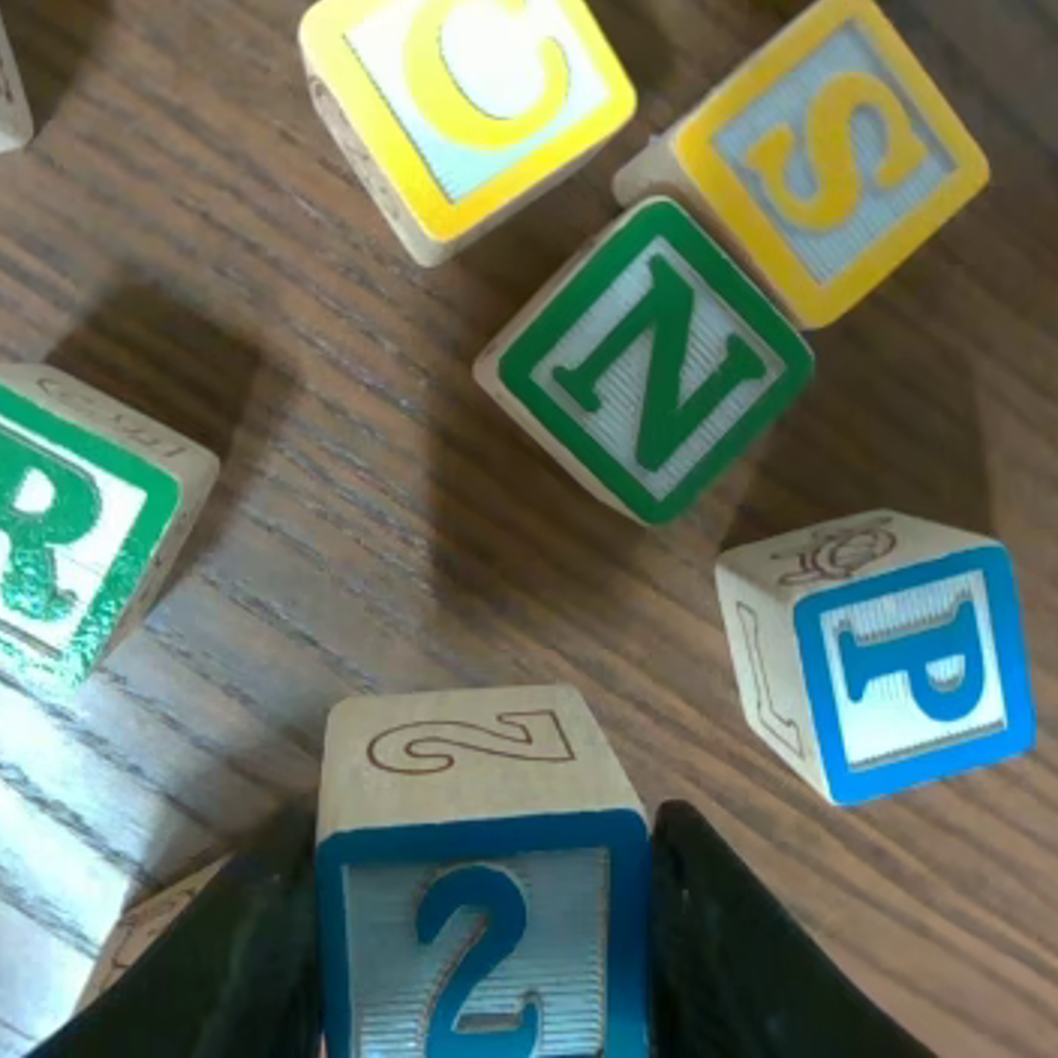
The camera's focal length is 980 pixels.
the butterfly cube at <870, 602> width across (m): 0.039
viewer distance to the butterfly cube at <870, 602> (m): 0.125
